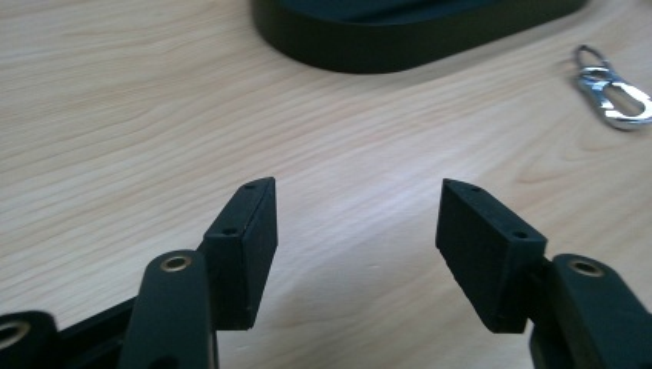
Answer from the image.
Estimate depth: the key clip at [614, 91]. (in centimetres) Just the number.
Answer: 19.7
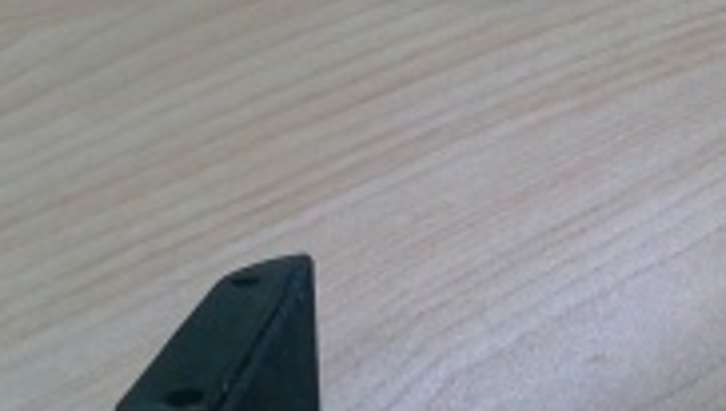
Estimate depth: the point at [620, 13]. (in centimetres) Just the number.
Answer: 20.4
